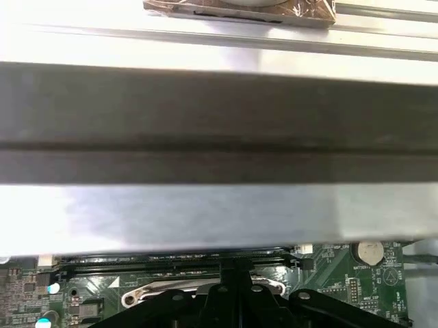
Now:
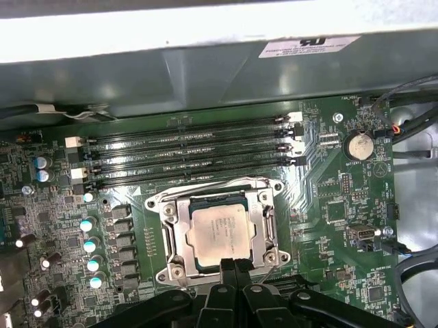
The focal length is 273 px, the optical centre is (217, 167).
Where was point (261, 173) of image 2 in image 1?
[260, 271]
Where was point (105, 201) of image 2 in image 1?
[73, 293]
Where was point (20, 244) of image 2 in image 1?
out of view
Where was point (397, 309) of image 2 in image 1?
out of view
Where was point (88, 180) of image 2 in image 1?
[58, 268]
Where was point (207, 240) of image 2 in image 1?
out of view
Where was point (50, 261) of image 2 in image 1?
out of view
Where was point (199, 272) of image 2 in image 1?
out of view
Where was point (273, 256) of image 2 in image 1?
out of view
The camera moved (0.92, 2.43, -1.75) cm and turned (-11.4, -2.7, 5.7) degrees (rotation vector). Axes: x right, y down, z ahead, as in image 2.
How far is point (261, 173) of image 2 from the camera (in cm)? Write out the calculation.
In image 1: (260, 271)
Lens distortion: small
Corrected for the turn = (260, 271) rotated by (11.4, 2.7, -5.7) degrees = (278, 208)
Disparity in y = 208 - 173 = 35 px
Pixels from centre = 208 - 167 = 41 px
Depth = (focal length * move down - pixels from centre * move ahead) / disparity = (273 * 2.43 - 41 * (-1.75)) / 35 = (663.39 - (-71.75)) / 35 = 735.14 / 35 = 21.0 cm
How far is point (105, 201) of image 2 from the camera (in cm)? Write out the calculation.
In image 1: (73, 293)
Lens distortion: small
Corrected for the turn = (73, 293) rotated by (11.4, 2.7, -5.7) degrees = (108, 242)
Disparity in y = 242 - 201 = 41 px
Pixels from centre = 242 - 167 = 75 px
Depth = (focal length * move down - pixels from centre * move ahead) / disparity = (273 * 2.43 - 75 * (-1.75)) / 41 = (663.39 - (-131.25)) / 41 = 794.64 / 41 = 19.4 cm
